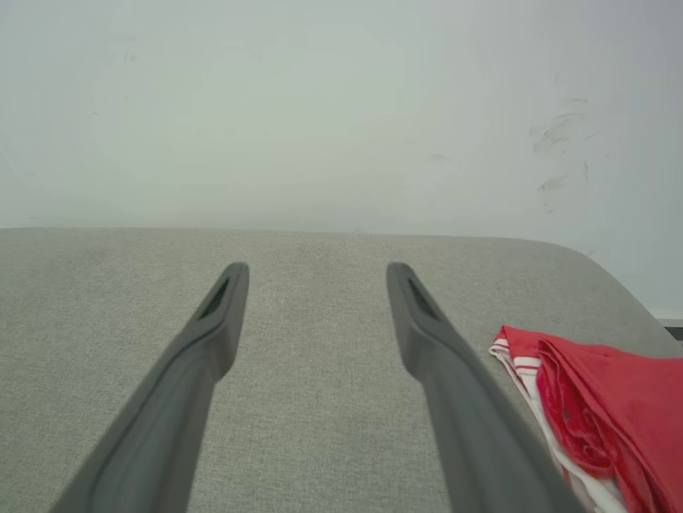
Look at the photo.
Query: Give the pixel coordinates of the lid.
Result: I can't find the lid in this picture.
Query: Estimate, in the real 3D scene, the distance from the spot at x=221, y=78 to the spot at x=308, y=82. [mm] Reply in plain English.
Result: About 154 millimetres apart.
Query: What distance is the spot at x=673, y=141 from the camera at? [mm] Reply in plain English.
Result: Approximately 605 millimetres.
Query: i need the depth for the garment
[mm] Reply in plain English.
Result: The depth is 241 millimetres.
